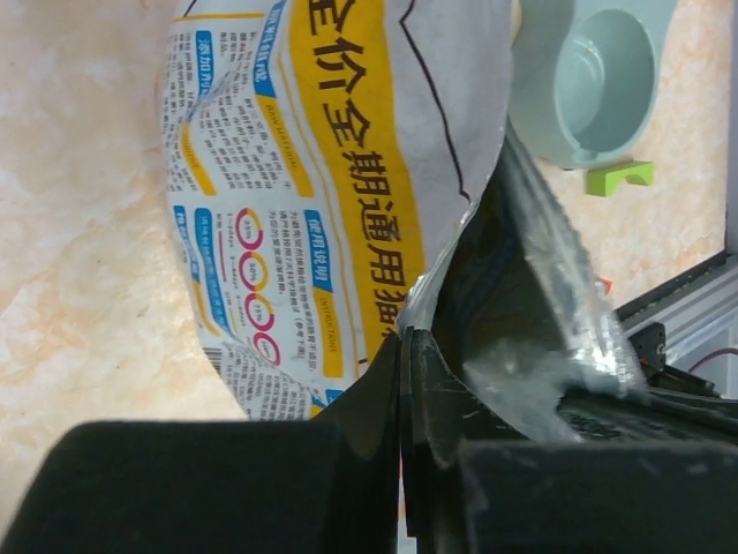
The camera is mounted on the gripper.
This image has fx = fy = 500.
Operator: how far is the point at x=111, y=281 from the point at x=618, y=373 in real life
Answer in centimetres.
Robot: My estimate is 32.7 cm.
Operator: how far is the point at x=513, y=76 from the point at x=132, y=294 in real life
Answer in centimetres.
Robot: My estimate is 36.1 cm.
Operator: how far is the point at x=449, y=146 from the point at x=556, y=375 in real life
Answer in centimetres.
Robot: My estimate is 8.5 cm.
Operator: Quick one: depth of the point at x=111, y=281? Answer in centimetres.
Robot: About 35.5 cm.
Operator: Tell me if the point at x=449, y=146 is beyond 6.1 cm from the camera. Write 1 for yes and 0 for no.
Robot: 1
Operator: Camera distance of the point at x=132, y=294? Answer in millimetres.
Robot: It's 363 mm away.
